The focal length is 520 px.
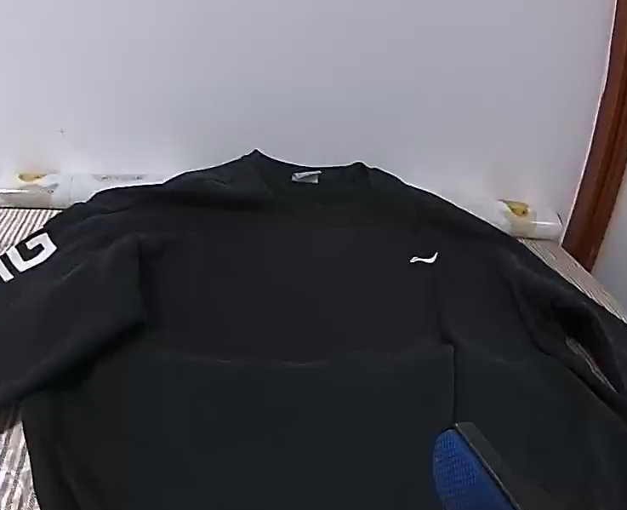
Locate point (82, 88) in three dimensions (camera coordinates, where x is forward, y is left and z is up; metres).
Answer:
(0.621, 0.300, 0.226)

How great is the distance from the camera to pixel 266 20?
64.5 centimetres

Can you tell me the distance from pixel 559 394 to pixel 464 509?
0.412 meters

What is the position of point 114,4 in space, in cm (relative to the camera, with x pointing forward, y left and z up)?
(58.6, 24.5, 33.0)

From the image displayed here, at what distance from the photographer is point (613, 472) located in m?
0.356

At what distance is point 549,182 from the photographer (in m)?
0.859

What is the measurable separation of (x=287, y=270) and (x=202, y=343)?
0.569ft

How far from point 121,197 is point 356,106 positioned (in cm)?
34.9

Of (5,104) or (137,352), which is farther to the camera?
(5,104)

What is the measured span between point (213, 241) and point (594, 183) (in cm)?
68.9

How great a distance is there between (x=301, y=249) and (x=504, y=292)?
26.3 cm

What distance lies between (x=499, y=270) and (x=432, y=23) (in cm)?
36.1

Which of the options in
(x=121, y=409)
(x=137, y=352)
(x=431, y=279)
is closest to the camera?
(x=121, y=409)

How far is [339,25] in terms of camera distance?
26.42 inches

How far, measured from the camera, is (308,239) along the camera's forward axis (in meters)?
0.655

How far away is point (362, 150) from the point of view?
75.4 centimetres

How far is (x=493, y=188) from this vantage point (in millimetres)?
834

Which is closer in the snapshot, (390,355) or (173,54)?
(390,355)

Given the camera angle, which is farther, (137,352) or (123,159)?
(123,159)

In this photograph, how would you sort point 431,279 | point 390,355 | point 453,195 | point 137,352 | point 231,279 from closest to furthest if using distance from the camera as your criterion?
point 137,352, point 390,355, point 231,279, point 431,279, point 453,195

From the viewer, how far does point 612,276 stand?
2.825 feet

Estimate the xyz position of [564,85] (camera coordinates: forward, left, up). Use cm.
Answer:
(79.1, -44.0, 28.6)

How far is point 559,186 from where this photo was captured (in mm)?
866
